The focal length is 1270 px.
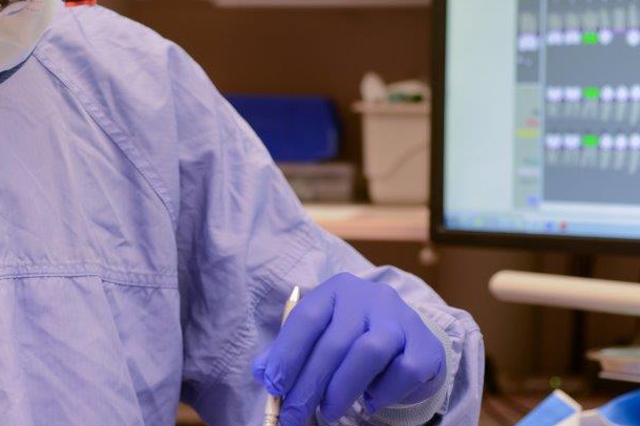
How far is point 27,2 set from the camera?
100cm

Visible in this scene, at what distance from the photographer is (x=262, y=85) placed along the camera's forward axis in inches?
89.0

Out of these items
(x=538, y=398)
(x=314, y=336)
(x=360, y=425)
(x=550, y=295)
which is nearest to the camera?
(x=314, y=336)

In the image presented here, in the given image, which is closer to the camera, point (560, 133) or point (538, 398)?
point (560, 133)

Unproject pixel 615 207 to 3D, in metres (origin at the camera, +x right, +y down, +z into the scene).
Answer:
(0.35, -0.01, 1.53)

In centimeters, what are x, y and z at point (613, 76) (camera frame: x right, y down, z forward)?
(35, -16, 154)

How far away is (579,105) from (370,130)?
1.69 feet

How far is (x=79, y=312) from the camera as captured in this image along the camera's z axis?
1.12 m

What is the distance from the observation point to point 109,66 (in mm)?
1244

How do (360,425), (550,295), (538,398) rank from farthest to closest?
(538,398), (550,295), (360,425)

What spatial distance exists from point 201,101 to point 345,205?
2.69 ft

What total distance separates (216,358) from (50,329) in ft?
0.66

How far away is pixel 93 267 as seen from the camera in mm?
1145

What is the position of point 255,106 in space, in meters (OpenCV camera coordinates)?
(-0.11, -0.18, 2.15)

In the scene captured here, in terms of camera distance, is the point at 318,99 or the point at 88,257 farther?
the point at 318,99

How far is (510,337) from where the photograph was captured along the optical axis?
214 centimetres

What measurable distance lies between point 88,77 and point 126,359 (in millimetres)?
278

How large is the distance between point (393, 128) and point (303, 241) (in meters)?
0.75

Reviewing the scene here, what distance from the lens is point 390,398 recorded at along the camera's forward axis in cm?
107

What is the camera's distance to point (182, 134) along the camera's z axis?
4.14 feet

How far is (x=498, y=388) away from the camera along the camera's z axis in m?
2.05

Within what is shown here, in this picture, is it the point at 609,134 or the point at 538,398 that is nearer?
the point at 609,134

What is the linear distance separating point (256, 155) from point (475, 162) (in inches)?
16.6
